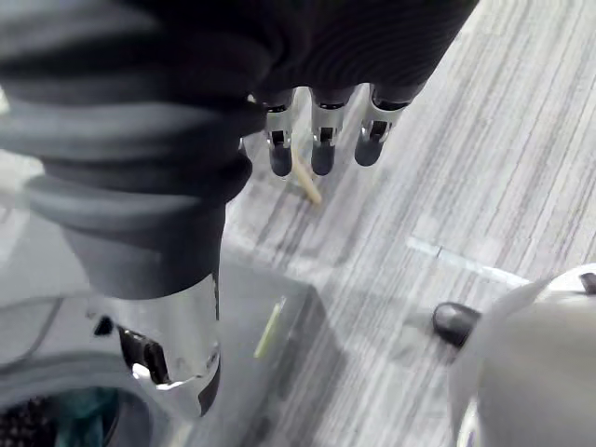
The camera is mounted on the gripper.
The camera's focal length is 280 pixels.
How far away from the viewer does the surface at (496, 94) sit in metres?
0.592

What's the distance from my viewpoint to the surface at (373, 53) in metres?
0.075

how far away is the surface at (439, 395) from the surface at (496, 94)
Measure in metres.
0.615

